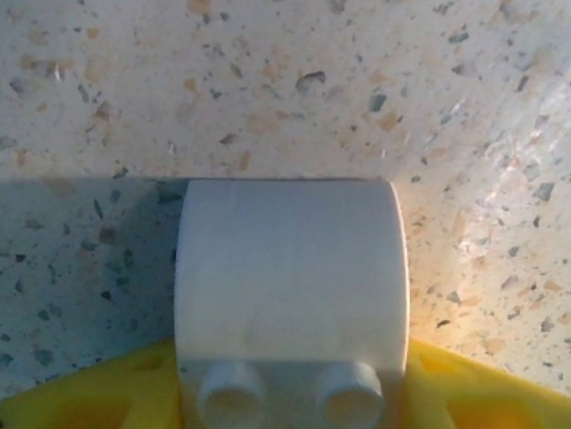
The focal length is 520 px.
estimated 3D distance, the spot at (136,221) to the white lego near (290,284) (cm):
2.9
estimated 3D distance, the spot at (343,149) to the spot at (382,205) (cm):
1.0
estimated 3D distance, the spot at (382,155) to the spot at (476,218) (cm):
2.0
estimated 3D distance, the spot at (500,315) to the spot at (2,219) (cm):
8.7
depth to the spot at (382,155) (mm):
81
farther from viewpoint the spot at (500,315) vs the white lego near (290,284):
spot at (500,315)
